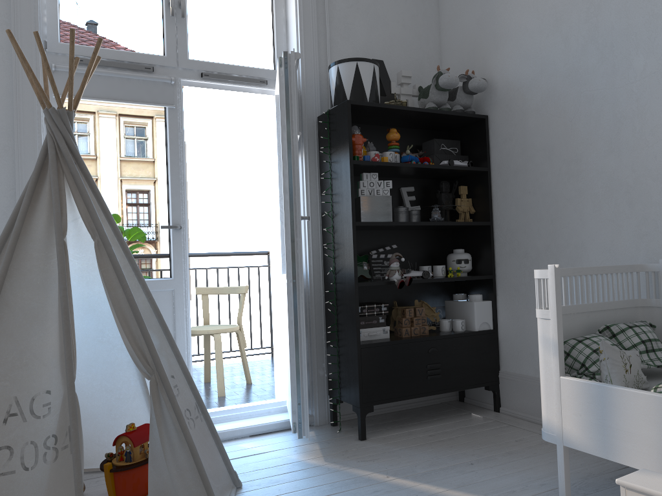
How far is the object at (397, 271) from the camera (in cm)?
292.7
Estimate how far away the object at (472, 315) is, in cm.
330.8
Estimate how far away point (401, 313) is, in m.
3.178
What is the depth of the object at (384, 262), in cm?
320.6
